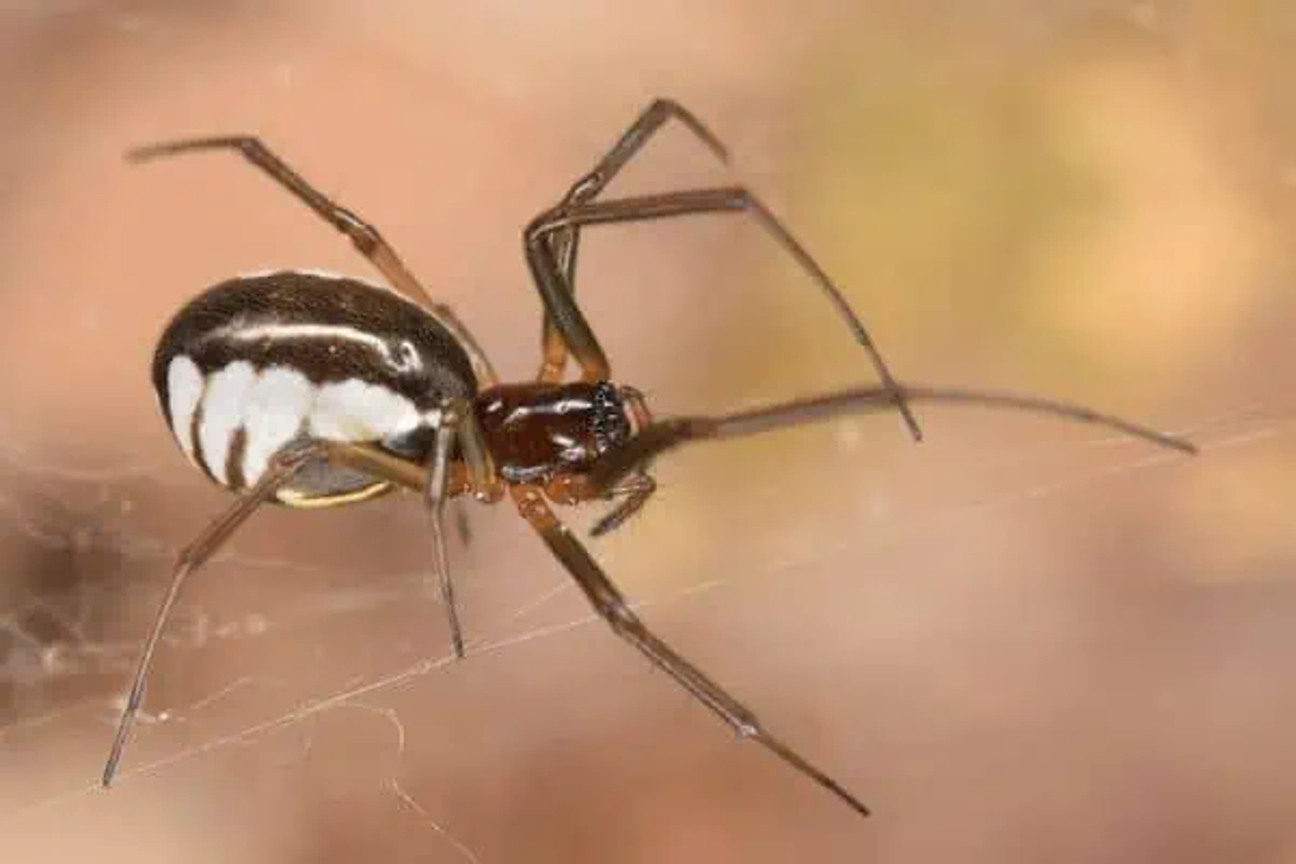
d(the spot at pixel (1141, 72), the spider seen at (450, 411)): 0.5 in
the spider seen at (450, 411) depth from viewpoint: 1.0 in
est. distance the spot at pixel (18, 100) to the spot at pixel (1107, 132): 0.6 in
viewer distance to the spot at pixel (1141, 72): 1.4 in
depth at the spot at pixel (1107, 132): 1.4 in
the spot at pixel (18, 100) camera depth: 1.4 in
